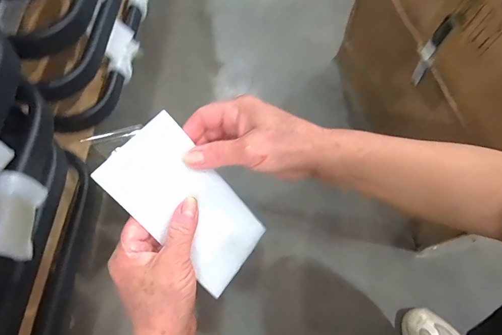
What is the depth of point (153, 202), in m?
0.28
